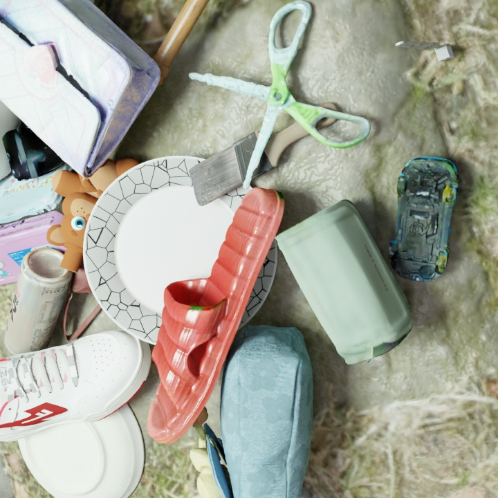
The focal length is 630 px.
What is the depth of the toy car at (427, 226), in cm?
53.5
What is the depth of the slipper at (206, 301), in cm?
57.1
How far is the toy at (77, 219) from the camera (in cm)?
64.5
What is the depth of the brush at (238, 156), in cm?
58.1
